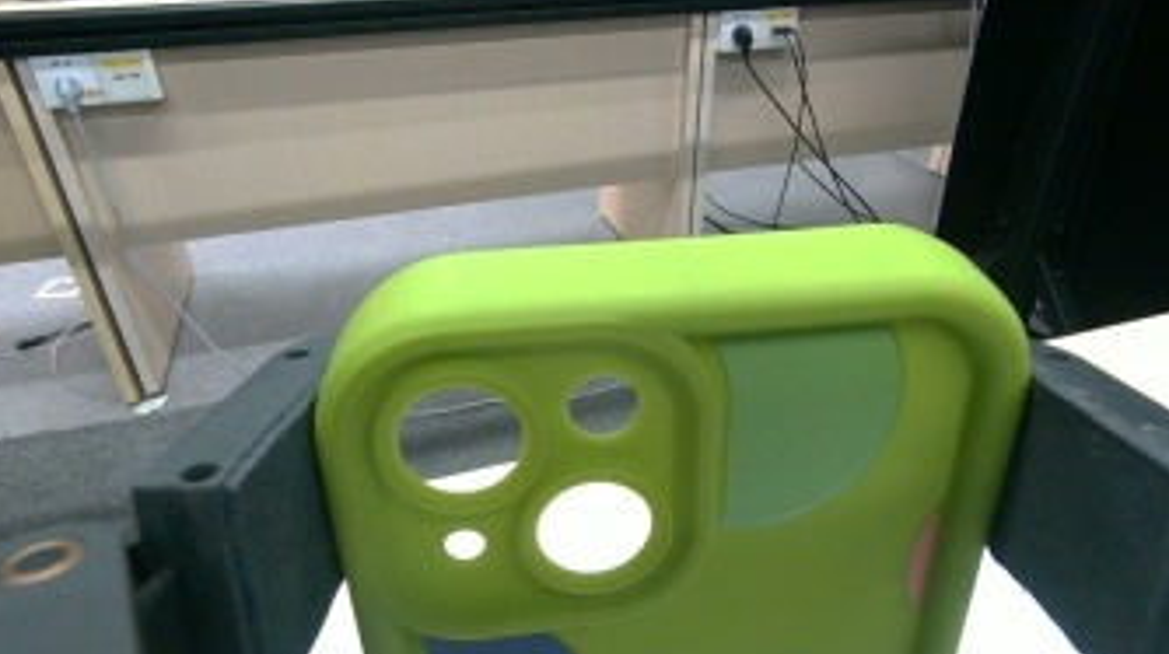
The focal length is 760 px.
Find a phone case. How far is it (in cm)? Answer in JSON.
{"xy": [680, 568], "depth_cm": 8.9}
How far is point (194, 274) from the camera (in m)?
2.07
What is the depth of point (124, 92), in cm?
127.8
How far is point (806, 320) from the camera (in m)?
0.08
